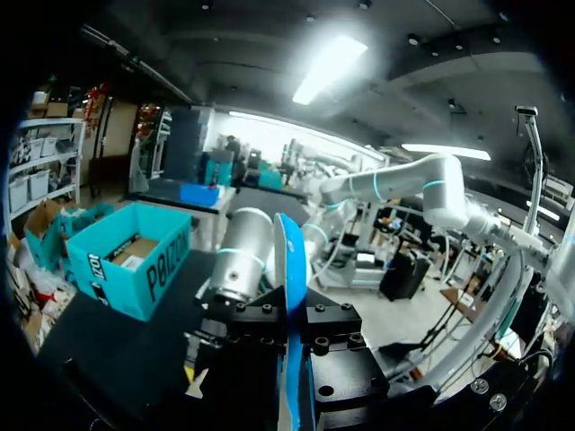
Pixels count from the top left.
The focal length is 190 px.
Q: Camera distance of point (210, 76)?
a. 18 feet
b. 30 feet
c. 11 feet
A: c
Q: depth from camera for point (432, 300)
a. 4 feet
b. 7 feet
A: b
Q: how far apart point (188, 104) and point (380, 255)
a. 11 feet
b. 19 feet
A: b
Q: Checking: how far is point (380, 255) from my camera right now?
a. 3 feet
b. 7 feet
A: b
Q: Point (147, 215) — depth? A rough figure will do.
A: 2 feet
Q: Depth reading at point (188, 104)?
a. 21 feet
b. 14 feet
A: b
